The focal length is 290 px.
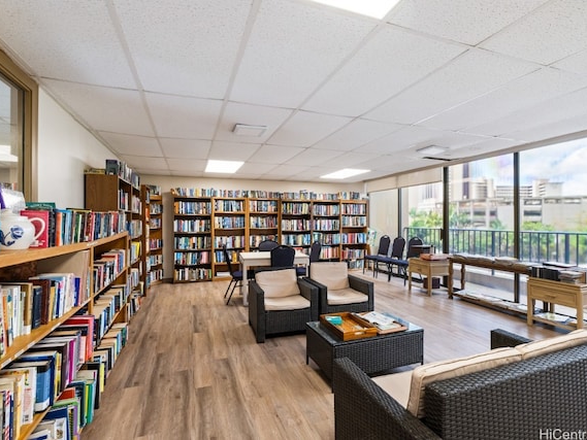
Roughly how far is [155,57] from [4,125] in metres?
1.10

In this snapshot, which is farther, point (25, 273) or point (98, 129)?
point (98, 129)

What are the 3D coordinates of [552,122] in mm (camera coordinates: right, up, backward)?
(2775, 1049, -3082)

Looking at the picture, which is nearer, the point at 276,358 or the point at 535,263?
the point at 276,358

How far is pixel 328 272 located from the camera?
3.73 meters

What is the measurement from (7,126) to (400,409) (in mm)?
2802

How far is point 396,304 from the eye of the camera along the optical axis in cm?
443

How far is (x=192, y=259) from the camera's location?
611 cm

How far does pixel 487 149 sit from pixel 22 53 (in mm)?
5271

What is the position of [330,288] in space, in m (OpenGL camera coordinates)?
(0.48, -0.87, -3.69)

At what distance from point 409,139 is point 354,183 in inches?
165

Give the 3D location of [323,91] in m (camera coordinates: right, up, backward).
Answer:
(0.24, 1.04, -2.32)

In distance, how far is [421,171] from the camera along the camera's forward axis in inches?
234

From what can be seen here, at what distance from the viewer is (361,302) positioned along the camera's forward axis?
3375 mm

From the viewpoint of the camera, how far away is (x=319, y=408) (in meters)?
2.02

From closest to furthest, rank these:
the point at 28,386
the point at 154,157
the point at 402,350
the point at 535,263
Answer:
the point at 28,386, the point at 402,350, the point at 535,263, the point at 154,157

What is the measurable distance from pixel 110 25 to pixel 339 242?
627 centimetres

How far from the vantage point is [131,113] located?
9.03 ft

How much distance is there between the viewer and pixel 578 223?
3906mm

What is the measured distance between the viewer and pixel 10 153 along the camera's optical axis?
193cm

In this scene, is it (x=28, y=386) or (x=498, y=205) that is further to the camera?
(x=498, y=205)

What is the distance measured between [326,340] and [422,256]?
135 inches

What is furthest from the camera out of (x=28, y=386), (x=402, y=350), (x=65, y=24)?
(x=402, y=350)
